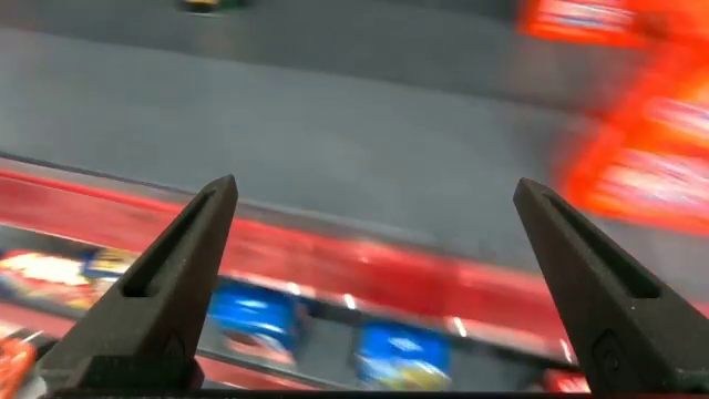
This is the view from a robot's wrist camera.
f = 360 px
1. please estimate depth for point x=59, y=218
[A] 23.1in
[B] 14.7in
[B]
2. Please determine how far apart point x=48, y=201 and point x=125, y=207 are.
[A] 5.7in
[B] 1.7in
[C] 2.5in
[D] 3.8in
[D]
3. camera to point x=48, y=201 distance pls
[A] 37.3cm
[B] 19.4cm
[A]
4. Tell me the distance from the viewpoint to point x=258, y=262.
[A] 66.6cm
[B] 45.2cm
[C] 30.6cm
[C]
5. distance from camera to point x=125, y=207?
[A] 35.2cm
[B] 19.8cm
[A]
